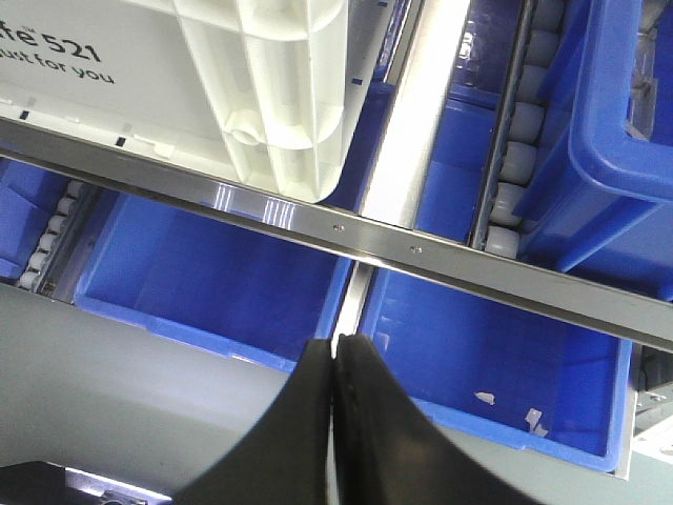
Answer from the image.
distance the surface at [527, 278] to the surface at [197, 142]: 235 mm
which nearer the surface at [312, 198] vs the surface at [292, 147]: The surface at [292, 147]
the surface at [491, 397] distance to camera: 818 mm
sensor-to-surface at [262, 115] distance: 262 mm
